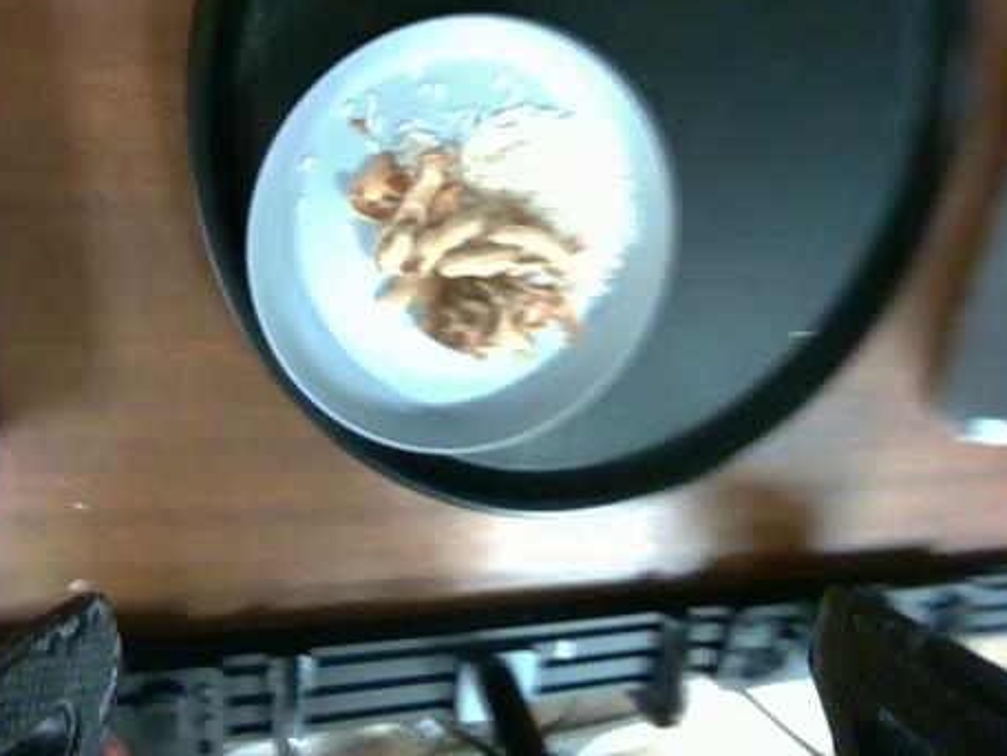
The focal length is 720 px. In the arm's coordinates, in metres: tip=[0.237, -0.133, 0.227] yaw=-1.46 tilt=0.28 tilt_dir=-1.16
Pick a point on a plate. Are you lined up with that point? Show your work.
Plate: pixel (316, 242)
Spot straight below the gripper: (325, 262)
Offset right in the picture ≈ -0.003 m
Offset up in the picture ≈ 0.008 m
Picture right, in the arm's axes = (cos(yaw), sin(yaw)) = (cos(-1.46), sin(-1.46)) = (0.111, -0.994)
Picture up, in the arm's axes = (-sin(yaw), cos(yaw)) = (0.994, 0.111)
Move = offset right · picture right + offset up · picture up = -0.003 · (0.111, -0.994) + 0.008 · (0.994, 0.111) = (0.008, 0.004) m
Target = tip + move = (0.237, -0.133) + (0.008, 0.004) = (0.245, -0.129) m
Length of the move = √(0.008² + 0.004²) = 0.009 m
Lined up (within 0.02 m)? 0.009 < 0.02, so yes
